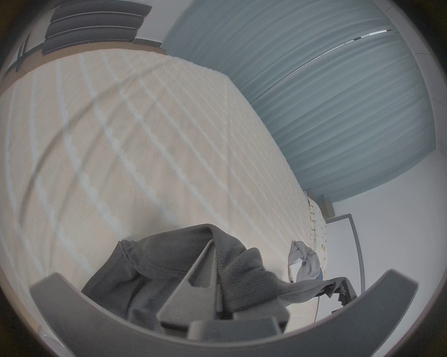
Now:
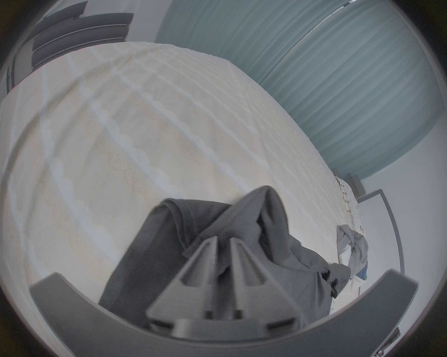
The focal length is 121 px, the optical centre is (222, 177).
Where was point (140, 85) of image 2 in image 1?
[142, 114]
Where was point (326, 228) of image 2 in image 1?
[276, 241]
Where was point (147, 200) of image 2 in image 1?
[142, 205]
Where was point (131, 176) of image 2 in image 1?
[134, 190]
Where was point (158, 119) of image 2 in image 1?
[152, 149]
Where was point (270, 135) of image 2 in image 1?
[240, 161]
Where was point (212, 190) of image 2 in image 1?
[181, 203]
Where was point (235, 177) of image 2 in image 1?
[198, 196]
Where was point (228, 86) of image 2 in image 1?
[215, 111]
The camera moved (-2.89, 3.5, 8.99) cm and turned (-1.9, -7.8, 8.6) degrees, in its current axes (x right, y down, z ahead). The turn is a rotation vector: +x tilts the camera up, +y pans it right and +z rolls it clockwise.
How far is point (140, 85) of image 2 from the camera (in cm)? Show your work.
Match in image 1: (142, 114)
Lens distortion: too large to triangulate
Depth by eye ~ 14.9 cm
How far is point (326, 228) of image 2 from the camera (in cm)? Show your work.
Match in image 1: (276, 241)
Lens distortion: too large to triangulate
Depth by eye ~ 28.4 cm
